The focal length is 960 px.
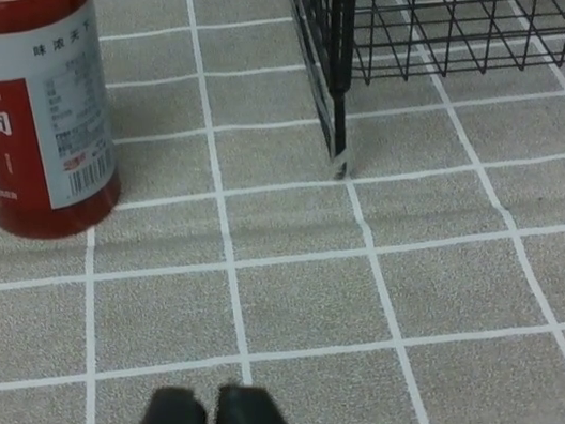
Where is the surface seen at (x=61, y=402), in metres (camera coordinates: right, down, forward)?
(-0.065, 0.056, 0.281)

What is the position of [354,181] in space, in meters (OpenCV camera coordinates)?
(0.026, -0.011, 0.359)

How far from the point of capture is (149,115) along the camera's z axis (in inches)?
15.27

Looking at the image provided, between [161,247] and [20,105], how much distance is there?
7.2 cm

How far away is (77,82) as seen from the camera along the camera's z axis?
296 millimetres

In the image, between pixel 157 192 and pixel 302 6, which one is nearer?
pixel 157 192

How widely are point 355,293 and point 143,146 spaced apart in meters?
0.11

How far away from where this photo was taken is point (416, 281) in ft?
1.06

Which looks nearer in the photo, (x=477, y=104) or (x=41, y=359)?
(x=41, y=359)

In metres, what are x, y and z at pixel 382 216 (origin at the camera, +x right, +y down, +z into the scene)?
(0.035, 0.002, 0.345)

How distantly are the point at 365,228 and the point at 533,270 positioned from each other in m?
0.06

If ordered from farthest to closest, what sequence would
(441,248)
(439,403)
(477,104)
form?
(477,104) → (441,248) → (439,403)

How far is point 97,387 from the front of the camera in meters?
0.28

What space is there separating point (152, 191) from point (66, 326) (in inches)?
2.75

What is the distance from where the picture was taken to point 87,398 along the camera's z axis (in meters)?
0.28

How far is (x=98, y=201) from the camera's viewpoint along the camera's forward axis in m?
0.33

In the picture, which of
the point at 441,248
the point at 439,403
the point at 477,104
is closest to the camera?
the point at 439,403

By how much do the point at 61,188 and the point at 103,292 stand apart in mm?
38

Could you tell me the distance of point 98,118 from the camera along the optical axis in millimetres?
316

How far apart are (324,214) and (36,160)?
10.4 cm

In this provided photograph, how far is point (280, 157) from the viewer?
0.37 m

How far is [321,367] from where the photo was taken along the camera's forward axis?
0.963ft

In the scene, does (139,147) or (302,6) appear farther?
(302,6)
